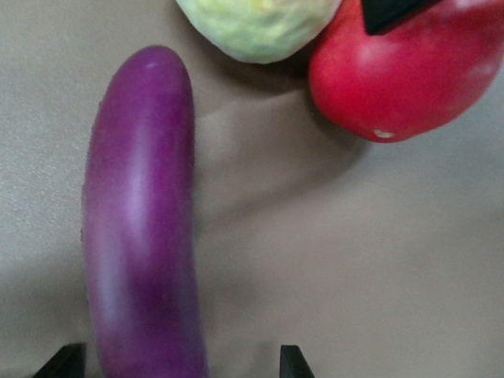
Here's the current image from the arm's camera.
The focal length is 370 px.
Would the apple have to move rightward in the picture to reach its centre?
no
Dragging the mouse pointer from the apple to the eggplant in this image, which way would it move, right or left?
left
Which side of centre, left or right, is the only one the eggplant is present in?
left
